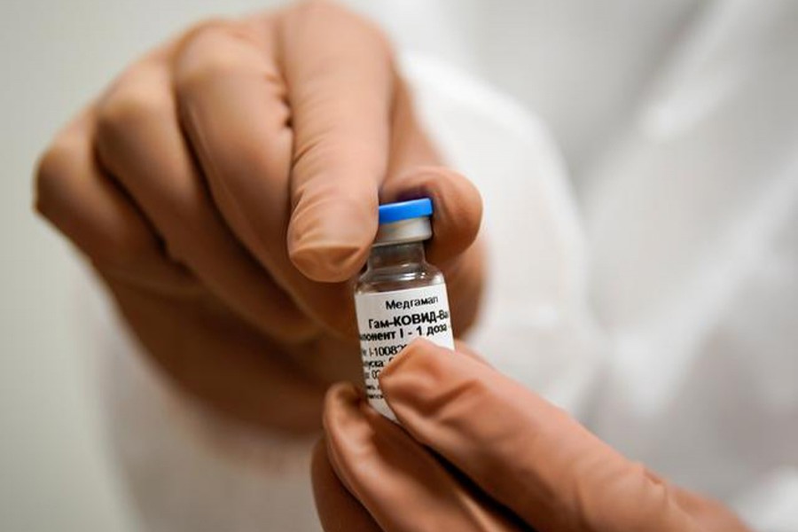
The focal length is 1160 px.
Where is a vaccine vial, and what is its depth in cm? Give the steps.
Pixel: (399, 293)
Edges: (383, 414), (413, 199)
Apparent size = √((413 − 383)² + (414 − 199)²) = 217 px
True size ≈ 3.8 cm
Distance from the camera = focal length × true size / apparent size = 1160 × 3.8 / 217 = 20.3 cm
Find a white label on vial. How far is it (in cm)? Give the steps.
Pixel: (397, 329)
Edges: (363, 379), (442, 283)
Apparent size = √((442 − 363)² + (379 − 283)²) = 124 px
True size ≈ 2.2 cm
Distance from the camera = focal length × true size / apparent size = 1160 × 2.2 / 124 = 20.6 cm
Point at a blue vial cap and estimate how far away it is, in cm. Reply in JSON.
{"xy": [404, 210], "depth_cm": 20.4}
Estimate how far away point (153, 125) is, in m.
0.244
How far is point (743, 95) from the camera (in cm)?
30.3
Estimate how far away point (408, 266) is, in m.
0.211
